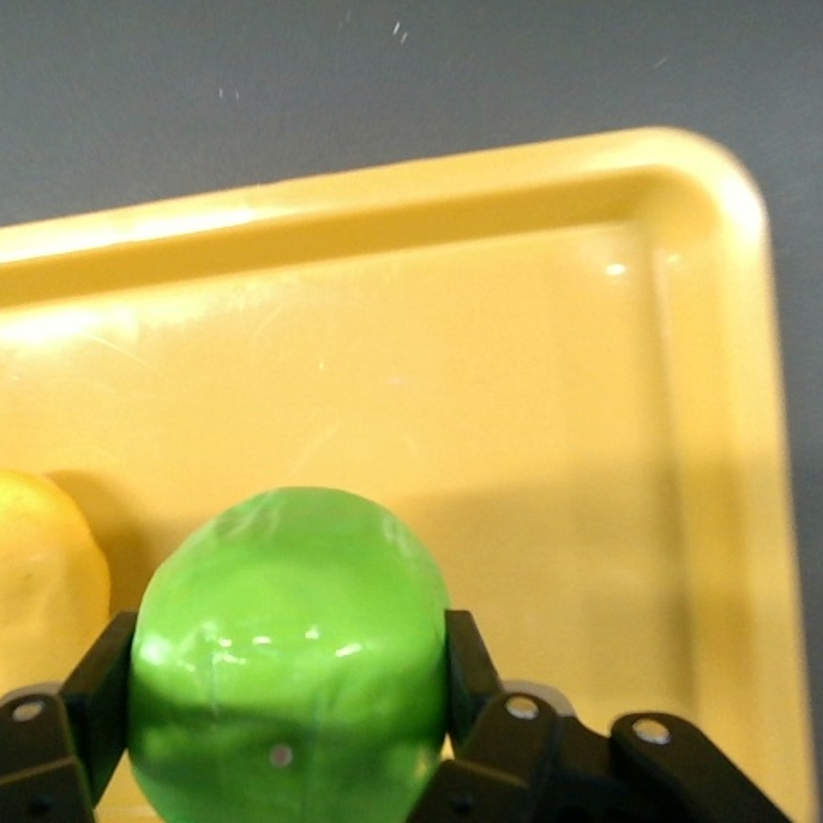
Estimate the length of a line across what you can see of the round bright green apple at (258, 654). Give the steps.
True size ≈ 6.0 cm
Opposite edges: (131, 654), (444, 654)
Apparent size = 444 − 131 = 313 px
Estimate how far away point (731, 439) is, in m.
0.222
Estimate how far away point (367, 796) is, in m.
0.116
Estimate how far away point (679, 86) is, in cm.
24.1
